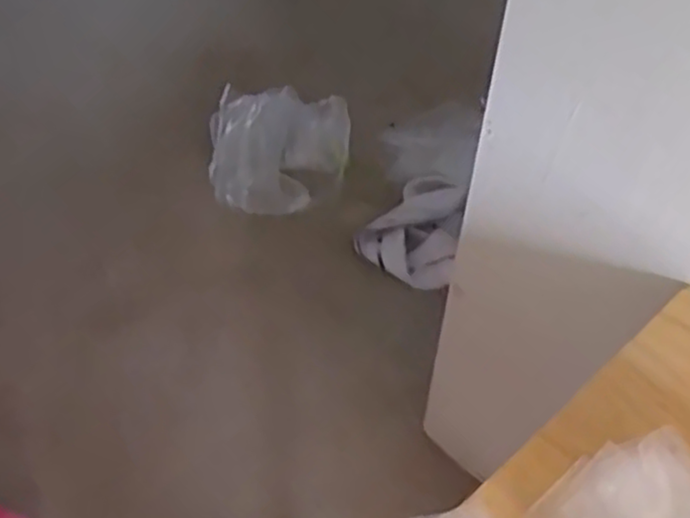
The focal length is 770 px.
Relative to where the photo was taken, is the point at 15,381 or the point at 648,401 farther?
the point at 15,381

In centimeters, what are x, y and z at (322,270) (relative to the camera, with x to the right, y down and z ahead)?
(-4.7, 2.4, 158.7)

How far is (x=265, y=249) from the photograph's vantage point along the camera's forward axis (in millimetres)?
1597

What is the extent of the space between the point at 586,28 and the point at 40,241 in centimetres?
129.3

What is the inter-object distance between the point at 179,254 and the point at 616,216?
3.385 ft

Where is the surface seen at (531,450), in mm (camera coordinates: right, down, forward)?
(144, 148, 603)

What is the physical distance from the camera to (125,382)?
1610 millimetres

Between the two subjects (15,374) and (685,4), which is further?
(15,374)

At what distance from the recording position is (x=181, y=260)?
1.598 metres

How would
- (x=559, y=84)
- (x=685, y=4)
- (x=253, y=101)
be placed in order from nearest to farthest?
(x=685, y=4) < (x=559, y=84) < (x=253, y=101)

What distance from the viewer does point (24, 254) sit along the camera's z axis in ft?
5.484

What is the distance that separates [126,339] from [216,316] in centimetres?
20.8

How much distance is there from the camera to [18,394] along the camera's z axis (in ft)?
5.315

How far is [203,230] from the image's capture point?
5.237ft

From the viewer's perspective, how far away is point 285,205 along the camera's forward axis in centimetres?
160.5

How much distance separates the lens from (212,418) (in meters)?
1.568

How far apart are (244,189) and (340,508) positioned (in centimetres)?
65.8

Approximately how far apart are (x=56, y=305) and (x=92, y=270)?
0.349ft

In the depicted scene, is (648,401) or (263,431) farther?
(263,431)

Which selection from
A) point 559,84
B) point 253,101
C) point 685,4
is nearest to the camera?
point 685,4

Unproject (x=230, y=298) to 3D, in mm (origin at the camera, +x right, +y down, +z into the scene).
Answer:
(-240, 83, 1601)

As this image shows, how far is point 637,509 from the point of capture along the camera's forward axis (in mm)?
555

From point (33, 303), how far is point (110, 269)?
17.5 centimetres
